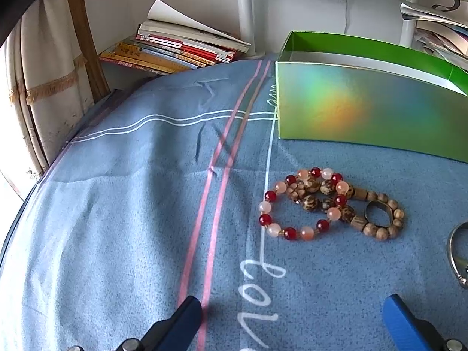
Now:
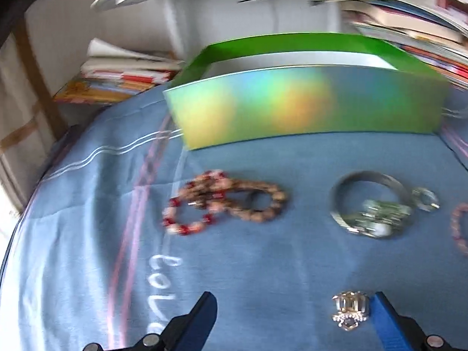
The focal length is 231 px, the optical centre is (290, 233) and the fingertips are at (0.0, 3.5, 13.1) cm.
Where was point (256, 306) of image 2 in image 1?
[380, 337]
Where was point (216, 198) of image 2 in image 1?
[334, 202]
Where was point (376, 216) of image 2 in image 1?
out of view
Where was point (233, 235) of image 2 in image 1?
[352, 250]
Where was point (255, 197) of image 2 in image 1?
[370, 210]
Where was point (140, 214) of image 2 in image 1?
[219, 202]
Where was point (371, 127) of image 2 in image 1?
[459, 156]
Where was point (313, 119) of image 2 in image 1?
[414, 136]
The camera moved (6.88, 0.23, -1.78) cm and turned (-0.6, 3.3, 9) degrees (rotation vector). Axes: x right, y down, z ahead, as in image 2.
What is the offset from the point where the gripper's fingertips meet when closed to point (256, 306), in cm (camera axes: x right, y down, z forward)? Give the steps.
Same point in image 1: (380, 337)
Lens distortion: too large to triangulate
Estimated depth ≈ 12.7 cm
Right of the camera ≈ -2.0 cm
Down from the camera ≈ 4.2 cm
Offset = (right, down, depth) - fingertips = (-2.0, 4.2, 12.7) - (0.0, 3.5, 13.1) = (-2.0, 0.7, -0.4) cm
Between the fingers? yes
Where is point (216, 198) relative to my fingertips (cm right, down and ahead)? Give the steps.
Same point in image 1: (334, 202)
Lens distortion: small
Corrected for the turn = (334, 202) rotated by (0.6, -3.3, -9) degrees = (315, 194)
Parallax in x = 315 - 216 = 99 px
Pixels from centre = 315 - 290 = 25 px
Depth = (focal length · move right - pixels from centre · move ahead) / parallax = (231 · 6.88 - 25 · (-1.78)) / 99 = (1589.28 - (-44.5)) / 99 = 1633.78 / 99 = 16.5 cm
Right of the camera ≈ -5.6 cm
Down from the camera ≈ -2.6 cm
Offset = (right, down, depth) - fingertips = (-5.6, -2.6, 16.5) - (0.0, 3.5, 13.1) = (-5.6, -6.1, 3.4) cm
Between the fingers? no
